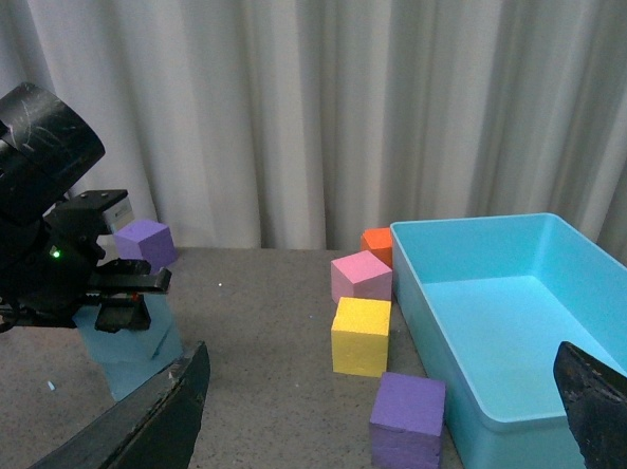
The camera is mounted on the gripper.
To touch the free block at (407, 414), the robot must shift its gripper 48 mm right, 214 mm down and 159 mm forward.
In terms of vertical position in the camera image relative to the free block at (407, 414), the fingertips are further up.
